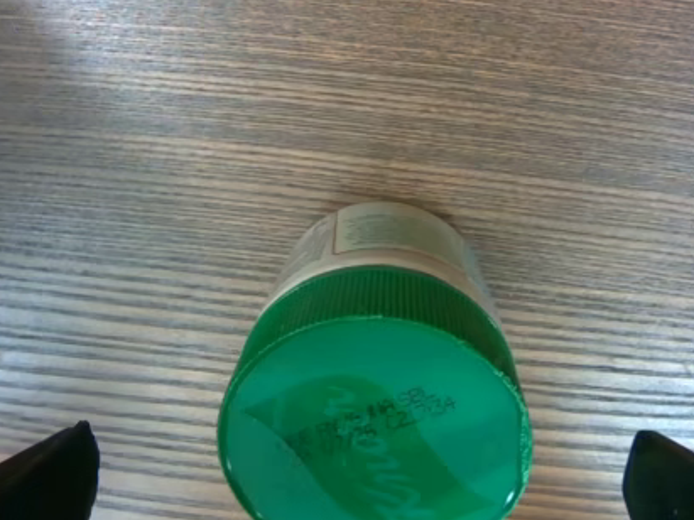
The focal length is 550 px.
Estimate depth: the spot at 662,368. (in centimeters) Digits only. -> 19.2
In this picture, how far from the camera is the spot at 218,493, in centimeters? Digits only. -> 23.3
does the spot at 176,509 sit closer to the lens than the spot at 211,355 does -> No
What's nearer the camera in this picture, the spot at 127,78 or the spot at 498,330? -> spot at 498,330
